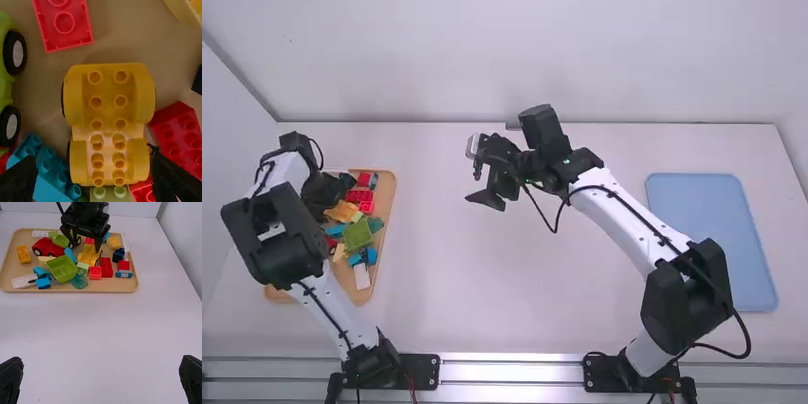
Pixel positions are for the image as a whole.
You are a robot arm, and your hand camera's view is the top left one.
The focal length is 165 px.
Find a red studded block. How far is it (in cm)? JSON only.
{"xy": [184, 140], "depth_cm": 12.2}
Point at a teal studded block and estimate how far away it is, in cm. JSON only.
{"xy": [47, 168], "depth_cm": 12.0}
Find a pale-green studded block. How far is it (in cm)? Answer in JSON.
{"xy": [110, 194], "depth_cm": 12.8}
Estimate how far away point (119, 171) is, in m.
0.122
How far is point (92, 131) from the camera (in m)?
0.114
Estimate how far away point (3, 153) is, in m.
0.109
